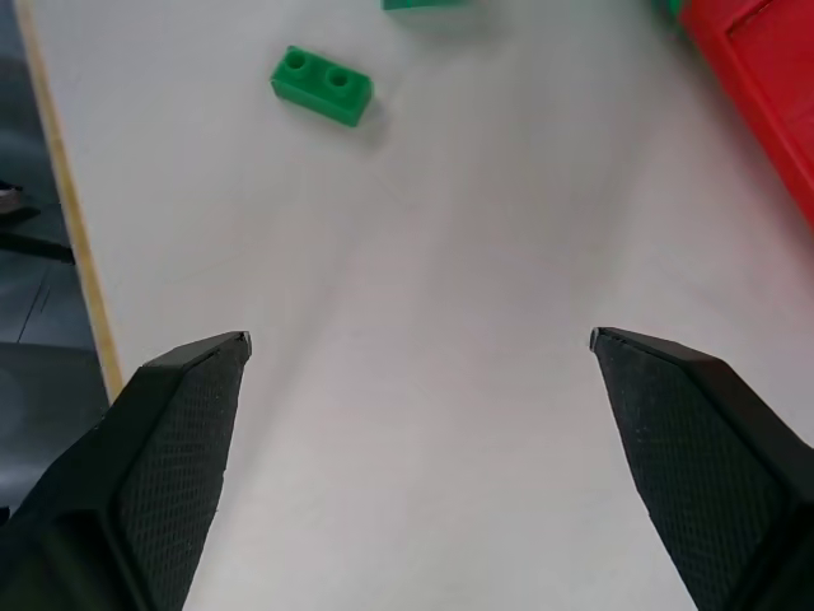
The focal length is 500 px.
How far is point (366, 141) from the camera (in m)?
0.18
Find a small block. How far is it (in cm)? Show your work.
Pixel: (323, 84)
Edge pixels: (277, 66), (367, 105)
Size in the image = √((367 − 277)² + (105 − 66)²) = 98 px
Real size ≈ 3.4 cm
Depth = focal length × real size ÷ size in the image = 500 × 3.4 ÷ 98 = 17.3 cm
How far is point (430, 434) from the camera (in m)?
0.16
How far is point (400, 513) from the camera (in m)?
0.15
